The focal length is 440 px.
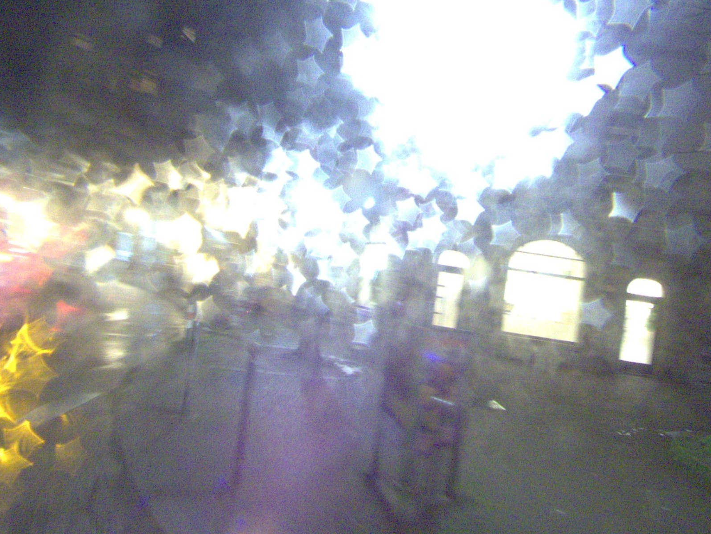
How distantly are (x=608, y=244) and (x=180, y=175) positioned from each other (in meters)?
26.2

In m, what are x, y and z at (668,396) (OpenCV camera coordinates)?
(7.00, 2.77, 9.58)

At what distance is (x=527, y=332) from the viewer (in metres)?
14.8

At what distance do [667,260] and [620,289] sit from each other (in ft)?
4.82

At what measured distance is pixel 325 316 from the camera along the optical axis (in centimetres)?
740

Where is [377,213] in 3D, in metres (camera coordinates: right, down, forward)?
(0.72, -1.65, 14.17)

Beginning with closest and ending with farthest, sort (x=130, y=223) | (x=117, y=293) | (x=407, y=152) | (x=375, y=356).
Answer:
1. (x=407, y=152)
2. (x=375, y=356)
3. (x=117, y=293)
4. (x=130, y=223)

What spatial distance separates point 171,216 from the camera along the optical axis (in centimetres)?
2975

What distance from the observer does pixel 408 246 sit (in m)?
12.6

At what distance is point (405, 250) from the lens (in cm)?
1260

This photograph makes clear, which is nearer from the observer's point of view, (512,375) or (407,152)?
(407,152)

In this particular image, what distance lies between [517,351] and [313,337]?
7.35 m

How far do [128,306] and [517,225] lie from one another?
438 inches

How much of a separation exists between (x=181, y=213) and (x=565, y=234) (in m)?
24.5

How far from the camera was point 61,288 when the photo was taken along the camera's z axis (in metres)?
14.0

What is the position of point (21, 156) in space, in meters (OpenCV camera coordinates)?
(-20.86, -6.62, 28.13)

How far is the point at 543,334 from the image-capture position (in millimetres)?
14734

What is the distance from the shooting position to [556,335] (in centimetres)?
1470

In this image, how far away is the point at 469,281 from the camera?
12.5 m

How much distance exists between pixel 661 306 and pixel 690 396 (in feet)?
10.1

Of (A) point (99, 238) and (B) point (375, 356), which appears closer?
(B) point (375, 356)

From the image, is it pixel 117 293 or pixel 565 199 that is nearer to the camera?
pixel 565 199

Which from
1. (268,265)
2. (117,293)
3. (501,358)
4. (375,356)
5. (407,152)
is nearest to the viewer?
(407,152)
